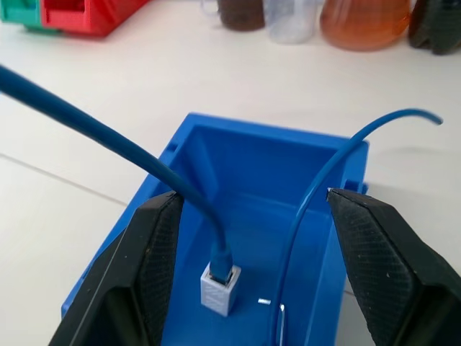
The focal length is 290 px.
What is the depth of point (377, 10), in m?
0.31
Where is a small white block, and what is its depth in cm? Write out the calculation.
Pixel: (218, 295)
Edges: (200, 285), (236, 292)
Size in the image = √((236 - 200)² + (292 - 285)²) = 37 px
True size ≈ 2.2 cm
Depth = focal length × true size / size in the image = 290 × 2.2 / 37 = 17.2 cm
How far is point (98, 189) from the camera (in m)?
0.29
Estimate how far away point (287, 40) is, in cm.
37.0
